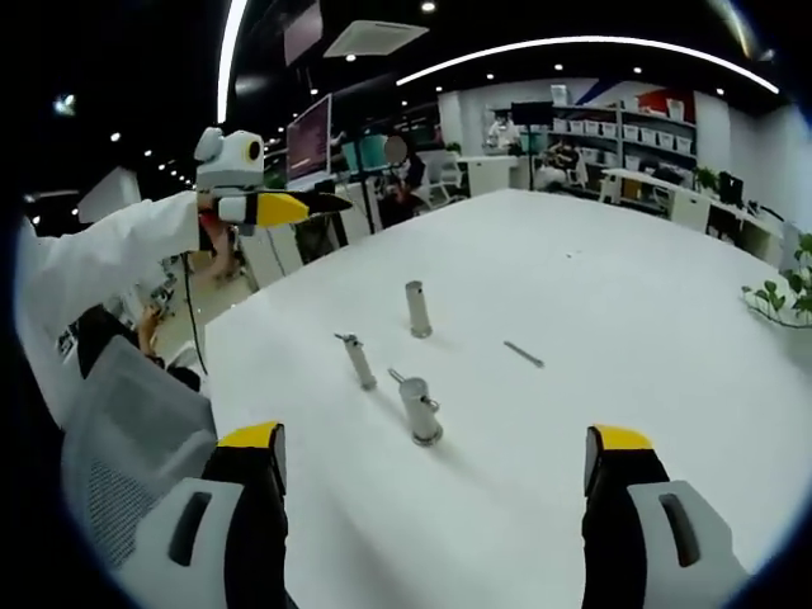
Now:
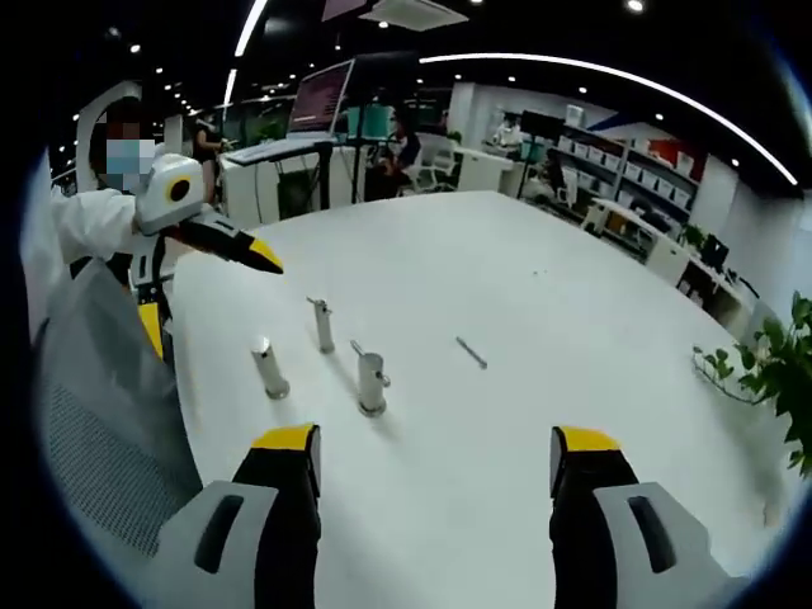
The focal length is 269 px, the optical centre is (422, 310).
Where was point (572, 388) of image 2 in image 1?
[637, 367]
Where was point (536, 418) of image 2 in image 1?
[599, 408]
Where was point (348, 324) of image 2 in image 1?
[387, 354]
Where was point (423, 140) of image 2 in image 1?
[424, 158]
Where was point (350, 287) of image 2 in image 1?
[383, 315]
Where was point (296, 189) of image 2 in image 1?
[310, 235]
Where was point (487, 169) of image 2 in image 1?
[494, 171]
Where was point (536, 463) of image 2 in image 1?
hidden
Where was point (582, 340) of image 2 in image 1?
[634, 313]
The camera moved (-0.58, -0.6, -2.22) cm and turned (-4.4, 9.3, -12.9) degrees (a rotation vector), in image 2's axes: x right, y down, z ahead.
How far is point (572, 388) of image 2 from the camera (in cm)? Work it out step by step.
Same point in image 1: (637, 367)
Lens distortion: too large to triangulate
Estimated depth ≈ 27.9 cm
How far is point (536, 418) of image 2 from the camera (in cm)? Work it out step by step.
Same point in image 1: (599, 408)
Lens distortion: too large to triangulate
Estimated depth ≈ 24.5 cm
